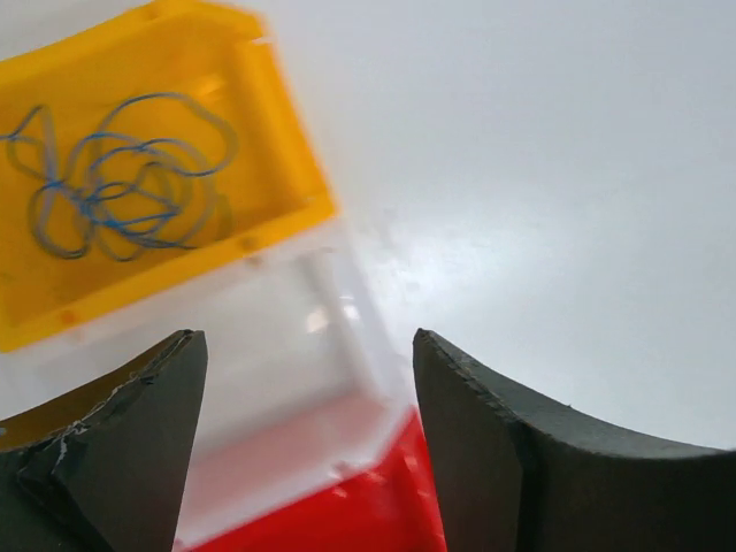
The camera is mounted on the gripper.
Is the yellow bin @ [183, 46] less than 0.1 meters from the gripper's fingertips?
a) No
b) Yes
a) No
